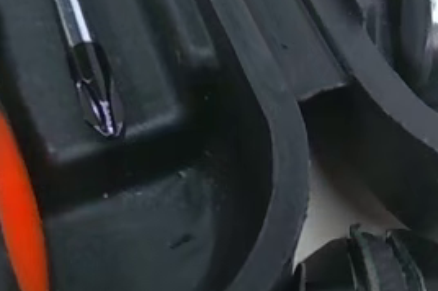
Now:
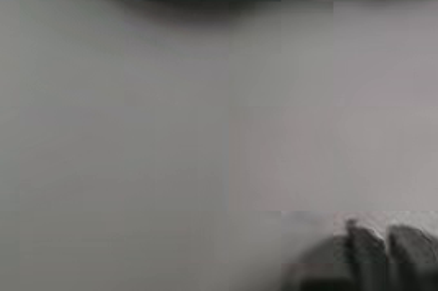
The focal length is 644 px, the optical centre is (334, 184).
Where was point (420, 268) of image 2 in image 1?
on the gripper
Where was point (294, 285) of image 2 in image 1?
on the gripper
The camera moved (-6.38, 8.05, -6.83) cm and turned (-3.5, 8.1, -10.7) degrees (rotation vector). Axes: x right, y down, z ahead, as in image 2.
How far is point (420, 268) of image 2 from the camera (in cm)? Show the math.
Match in image 1: it moves with the camera, so can't triangulate
Estimated depth: about 7.4 cm
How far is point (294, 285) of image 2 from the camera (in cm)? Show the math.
Match in image 1: it moves with the camera, so can't triangulate
Estimated depth: about 7.4 cm
